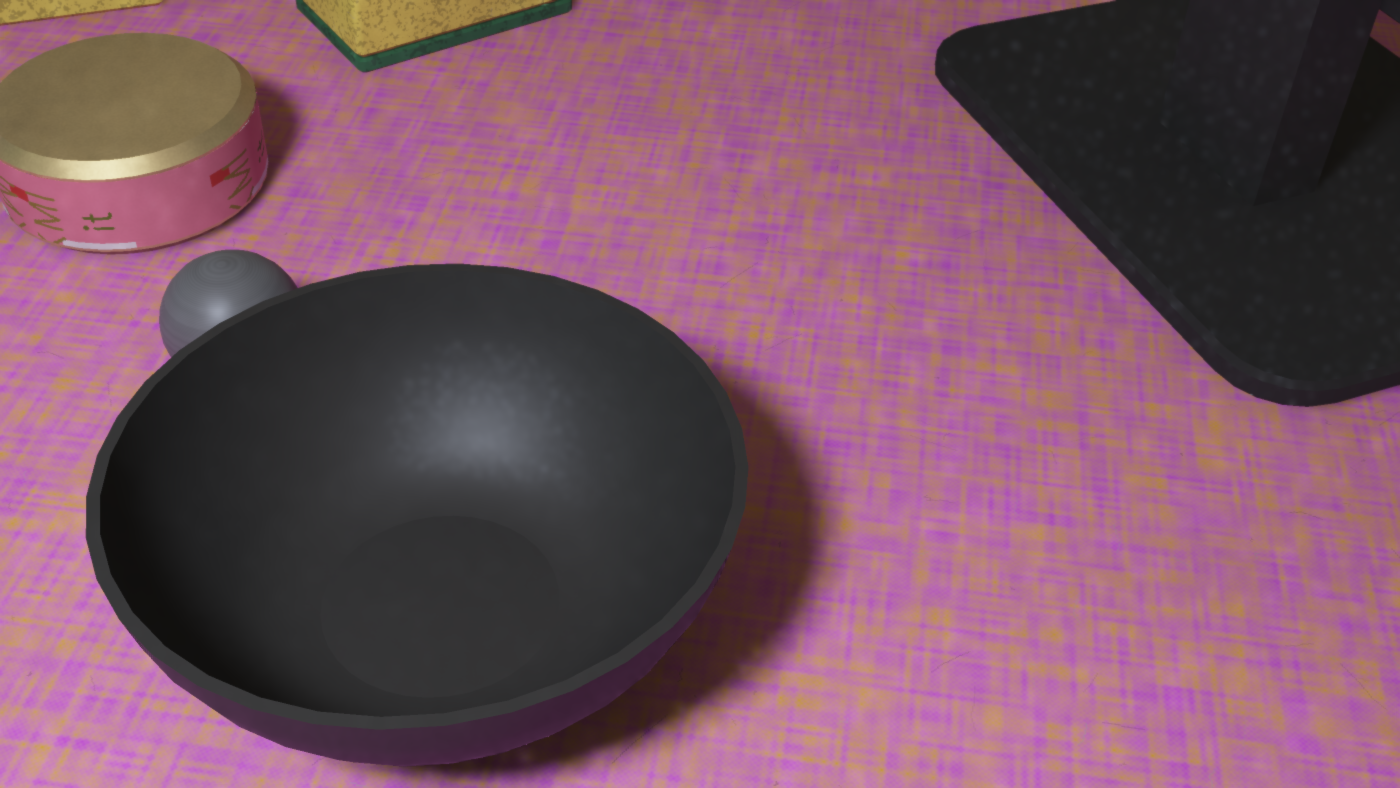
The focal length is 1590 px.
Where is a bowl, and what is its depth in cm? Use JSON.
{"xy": [418, 510], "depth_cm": 41.7}
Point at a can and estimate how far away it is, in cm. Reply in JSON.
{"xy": [129, 143], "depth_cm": 48.5}
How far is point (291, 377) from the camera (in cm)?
41.1
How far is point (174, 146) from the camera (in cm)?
48.5
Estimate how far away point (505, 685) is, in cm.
37.6
